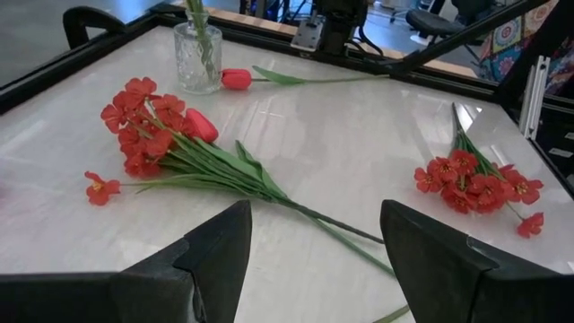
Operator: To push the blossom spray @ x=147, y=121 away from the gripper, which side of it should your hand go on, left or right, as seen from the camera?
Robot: right
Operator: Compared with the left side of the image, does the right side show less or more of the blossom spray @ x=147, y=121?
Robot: less
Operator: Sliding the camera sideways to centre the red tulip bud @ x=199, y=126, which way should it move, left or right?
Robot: left
